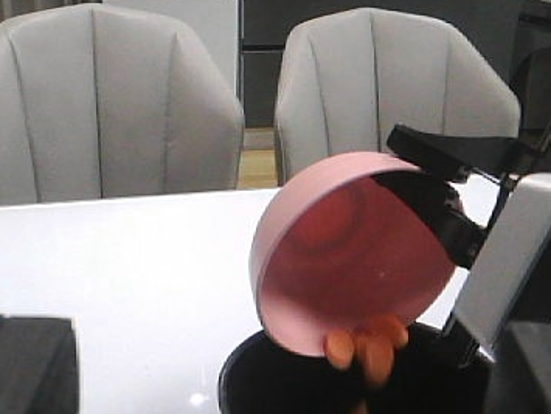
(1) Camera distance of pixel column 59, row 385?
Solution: Around 10.0 centimeters
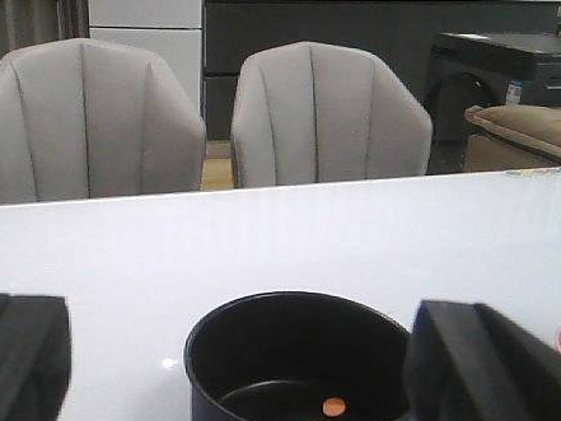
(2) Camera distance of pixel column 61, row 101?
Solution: Around 127.6 centimeters
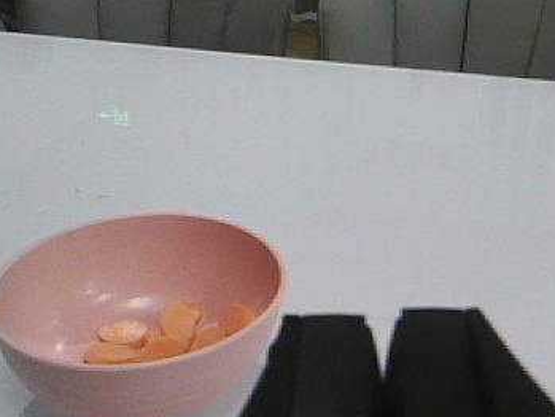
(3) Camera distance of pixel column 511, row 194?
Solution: Around 59.6 centimeters
